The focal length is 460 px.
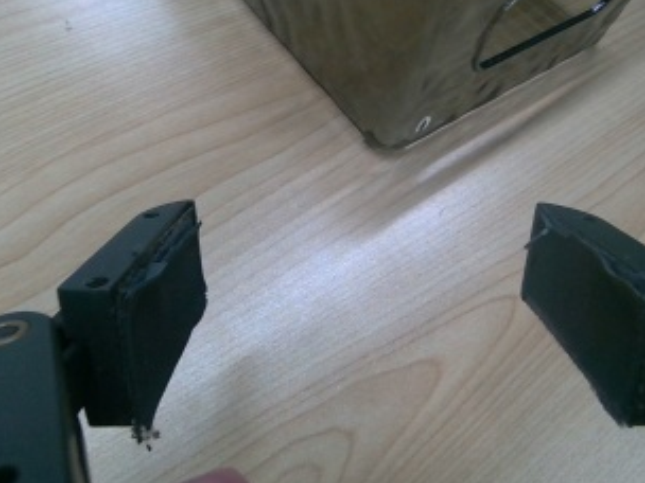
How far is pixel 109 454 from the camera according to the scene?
132mm

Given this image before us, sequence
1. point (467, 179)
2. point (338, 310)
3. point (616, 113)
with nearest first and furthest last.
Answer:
point (338, 310) → point (467, 179) → point (616, 113)

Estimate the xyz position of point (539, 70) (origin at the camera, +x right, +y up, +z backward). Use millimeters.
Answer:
(102, 80, -211)

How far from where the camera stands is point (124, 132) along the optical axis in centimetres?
18.3

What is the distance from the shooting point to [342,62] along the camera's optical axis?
0.18 metres

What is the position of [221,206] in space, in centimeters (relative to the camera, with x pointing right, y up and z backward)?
(-3.7, 1.3, -17.1)

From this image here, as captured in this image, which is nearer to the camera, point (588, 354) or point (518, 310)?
point (588, 354)

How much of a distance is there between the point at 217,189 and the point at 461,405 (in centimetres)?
11.4

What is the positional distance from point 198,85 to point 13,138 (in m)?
0.07

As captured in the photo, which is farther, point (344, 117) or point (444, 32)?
point (344, 117)

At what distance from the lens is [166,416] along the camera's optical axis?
0.453 feet

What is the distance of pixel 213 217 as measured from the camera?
169mm

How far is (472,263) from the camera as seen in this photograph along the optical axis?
16.9cm

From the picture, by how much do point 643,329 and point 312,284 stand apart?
0.10 meters

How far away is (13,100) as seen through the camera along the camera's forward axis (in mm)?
185

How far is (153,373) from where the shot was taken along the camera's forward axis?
0.278ft

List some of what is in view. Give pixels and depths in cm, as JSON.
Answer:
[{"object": "bin", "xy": [416, 47], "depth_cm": 14.1}]

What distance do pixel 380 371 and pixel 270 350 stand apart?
36 mm
